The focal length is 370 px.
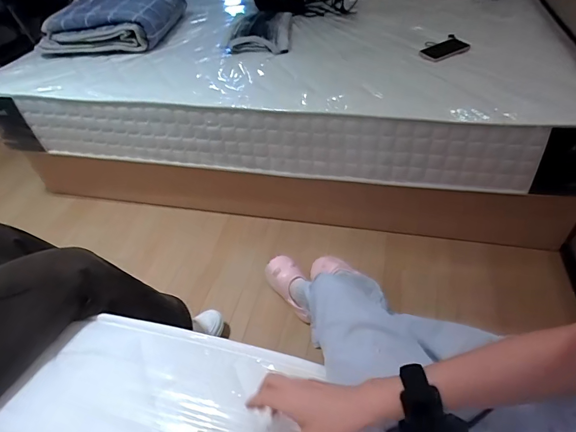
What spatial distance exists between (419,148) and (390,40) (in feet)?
1.507

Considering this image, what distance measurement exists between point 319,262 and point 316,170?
0.902 feet

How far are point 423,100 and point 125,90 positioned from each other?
0.886 metres

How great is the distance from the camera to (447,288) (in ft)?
4.085

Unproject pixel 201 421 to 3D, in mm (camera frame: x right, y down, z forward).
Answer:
(-106, 253, 482)

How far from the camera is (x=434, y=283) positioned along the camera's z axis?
1255 millimetres

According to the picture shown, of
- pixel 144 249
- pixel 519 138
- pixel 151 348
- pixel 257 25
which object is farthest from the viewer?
pixel 144 249

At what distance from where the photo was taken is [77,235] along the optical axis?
4.949ft

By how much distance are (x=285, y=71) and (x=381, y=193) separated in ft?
1.656

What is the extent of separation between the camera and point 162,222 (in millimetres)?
1484

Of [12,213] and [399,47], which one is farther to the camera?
[12,213]

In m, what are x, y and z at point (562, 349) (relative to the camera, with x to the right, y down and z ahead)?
(0.234, 0.114, 0.310)

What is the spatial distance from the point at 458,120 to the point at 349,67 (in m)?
0.379

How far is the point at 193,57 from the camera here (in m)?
1.264

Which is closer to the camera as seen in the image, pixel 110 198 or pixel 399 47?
pixel 399 47

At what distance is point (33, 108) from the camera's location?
4.067 ft

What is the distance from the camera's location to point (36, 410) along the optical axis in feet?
1.682

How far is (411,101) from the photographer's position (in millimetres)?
978

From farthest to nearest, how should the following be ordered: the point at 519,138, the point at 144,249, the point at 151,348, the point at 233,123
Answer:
the point at 144,249 > the point at 233,123 > the point at 519,138 > the point at 151,348

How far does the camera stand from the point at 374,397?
357mm

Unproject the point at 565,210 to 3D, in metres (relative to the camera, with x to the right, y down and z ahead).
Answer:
(0.841, -0.017, 1.076)

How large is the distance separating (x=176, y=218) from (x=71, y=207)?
1.408 feet

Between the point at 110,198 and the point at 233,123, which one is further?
the point at 110,198
